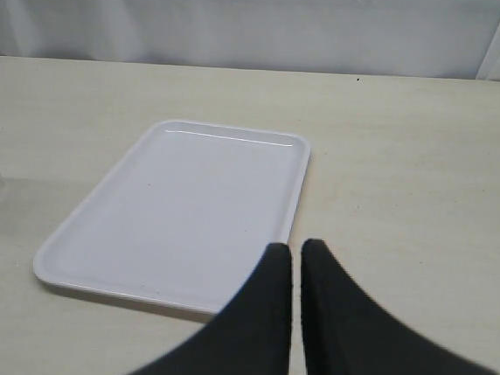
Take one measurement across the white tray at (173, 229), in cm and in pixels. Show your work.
True span ≈ 19.6 cm
Opposite edges: (88, 196), (289, 230)
Span in the image = √((289 − 88)² + (230 − 196)²) = 204 px
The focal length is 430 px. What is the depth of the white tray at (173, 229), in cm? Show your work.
Depth = focal length × true span / span in the image = 430 × 19.6 / 204 = 41.3 cm
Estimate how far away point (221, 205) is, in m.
0.420
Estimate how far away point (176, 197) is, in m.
0.429
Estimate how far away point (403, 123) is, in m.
0.563
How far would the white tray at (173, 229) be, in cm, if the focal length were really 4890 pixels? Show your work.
Depth = focal length × true span / span in the image = 4890 × 19.6 / 204 = 469.8 cm
